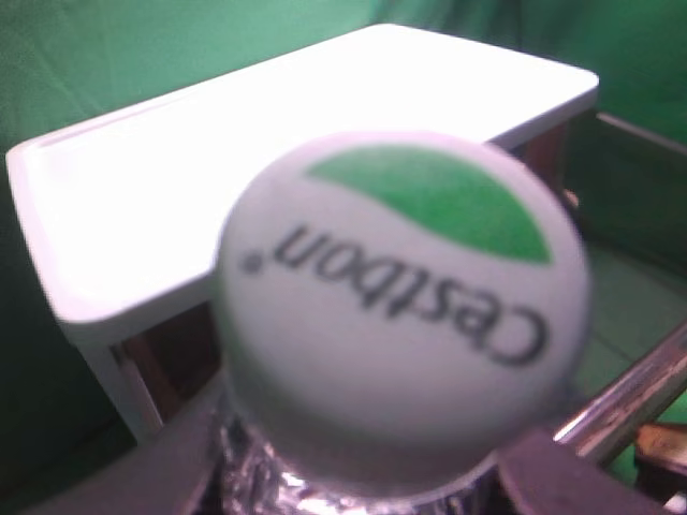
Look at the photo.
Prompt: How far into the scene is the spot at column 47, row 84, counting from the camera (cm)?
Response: Roughly 36.6 cm from the viewpoint.

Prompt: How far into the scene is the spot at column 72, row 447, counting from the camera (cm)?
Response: Roughly 51.5 cm from the viewpoint.

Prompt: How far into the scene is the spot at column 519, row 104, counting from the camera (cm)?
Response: Roughly 32.7 cm from the viewpoint.

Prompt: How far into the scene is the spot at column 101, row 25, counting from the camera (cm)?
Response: Roughly 37.0 cm from the viewpoint.

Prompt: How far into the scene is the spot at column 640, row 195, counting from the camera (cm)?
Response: Roughly 58.1 cm from the viewpoint.

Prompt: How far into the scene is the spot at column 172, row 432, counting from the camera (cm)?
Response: Roughly 7.9 cm from the viewpoint.

